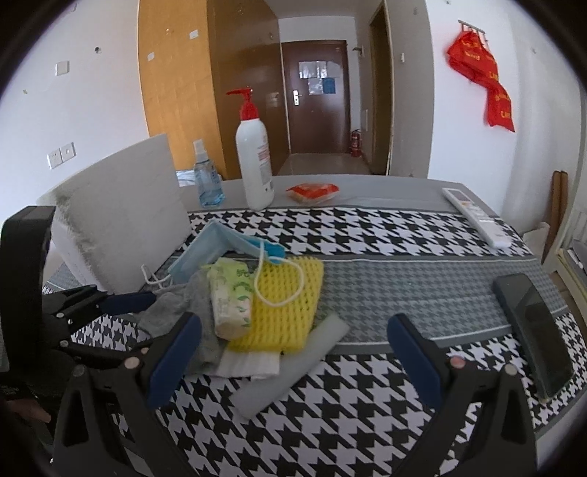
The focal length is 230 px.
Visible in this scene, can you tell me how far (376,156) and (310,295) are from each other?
276.4 centimetres

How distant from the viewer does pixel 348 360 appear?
0.155m

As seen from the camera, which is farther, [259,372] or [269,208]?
[269,208]

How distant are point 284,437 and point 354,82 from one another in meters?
3.954

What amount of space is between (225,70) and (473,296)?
68.23 inches

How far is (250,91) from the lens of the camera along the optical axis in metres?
0.272

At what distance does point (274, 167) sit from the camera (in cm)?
266.2

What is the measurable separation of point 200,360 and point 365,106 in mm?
3406

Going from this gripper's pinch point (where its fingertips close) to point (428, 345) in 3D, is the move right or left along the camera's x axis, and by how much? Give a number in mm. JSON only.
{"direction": "right", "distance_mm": 54}

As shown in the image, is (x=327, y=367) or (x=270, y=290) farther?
(x=270, y=290)

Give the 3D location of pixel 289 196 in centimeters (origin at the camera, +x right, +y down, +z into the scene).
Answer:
(-0.8, -9.6, 39.7)

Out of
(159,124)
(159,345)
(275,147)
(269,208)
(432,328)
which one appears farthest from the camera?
(275,147)

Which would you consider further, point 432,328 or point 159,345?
point 432,328

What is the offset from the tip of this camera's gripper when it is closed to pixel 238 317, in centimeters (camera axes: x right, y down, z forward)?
(-4.1, 1.2, 2.5)

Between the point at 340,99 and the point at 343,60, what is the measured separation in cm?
71.9

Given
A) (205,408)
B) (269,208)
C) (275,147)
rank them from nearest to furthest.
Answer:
1. (205,408)
2. (269,208)
3. (275,147)

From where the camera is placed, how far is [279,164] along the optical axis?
2949 mm

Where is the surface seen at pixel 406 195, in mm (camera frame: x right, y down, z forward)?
(215, -104, 382)

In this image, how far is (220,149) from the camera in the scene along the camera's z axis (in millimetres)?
1305

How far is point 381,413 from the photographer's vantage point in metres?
0.117

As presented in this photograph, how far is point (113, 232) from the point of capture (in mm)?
186

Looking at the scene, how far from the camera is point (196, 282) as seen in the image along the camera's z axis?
7.09 inches

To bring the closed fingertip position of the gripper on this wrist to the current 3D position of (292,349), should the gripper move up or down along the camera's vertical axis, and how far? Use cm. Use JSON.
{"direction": "down", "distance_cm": 3.4}

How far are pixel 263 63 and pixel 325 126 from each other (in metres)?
1.658

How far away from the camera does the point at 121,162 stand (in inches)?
7.04

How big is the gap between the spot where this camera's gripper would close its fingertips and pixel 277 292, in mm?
67

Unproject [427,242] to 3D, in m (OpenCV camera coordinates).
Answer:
(0.178, -0.010, 0.263)
